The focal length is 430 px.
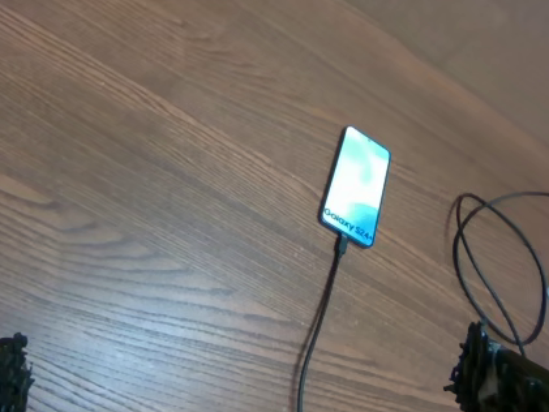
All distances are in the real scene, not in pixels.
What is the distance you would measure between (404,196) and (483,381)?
519 mm

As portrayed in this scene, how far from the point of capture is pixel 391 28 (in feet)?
2.401

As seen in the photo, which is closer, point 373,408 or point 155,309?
point 155,309

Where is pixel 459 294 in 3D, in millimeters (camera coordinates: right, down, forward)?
(236, 114, 568)

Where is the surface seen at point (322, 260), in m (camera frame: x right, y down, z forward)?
(0.052, 0.060, 0.477)

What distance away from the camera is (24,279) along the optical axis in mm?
317

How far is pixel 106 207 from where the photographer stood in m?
0.373

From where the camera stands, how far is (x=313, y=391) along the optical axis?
0.410 m

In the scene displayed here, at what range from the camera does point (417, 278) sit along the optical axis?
54.0cm

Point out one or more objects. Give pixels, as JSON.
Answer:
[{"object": "cable", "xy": [316, 329]}]

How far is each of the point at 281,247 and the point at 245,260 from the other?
0.153 ft

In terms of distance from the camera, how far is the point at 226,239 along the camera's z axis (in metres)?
0.424

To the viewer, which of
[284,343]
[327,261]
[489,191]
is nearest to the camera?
[284,343]

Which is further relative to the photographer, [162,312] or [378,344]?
[378,344]

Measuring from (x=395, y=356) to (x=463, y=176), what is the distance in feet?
1.066

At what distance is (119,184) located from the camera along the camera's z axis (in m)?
0.389

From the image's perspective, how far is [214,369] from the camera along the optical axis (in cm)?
36.9

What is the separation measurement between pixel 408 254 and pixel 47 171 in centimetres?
42.4
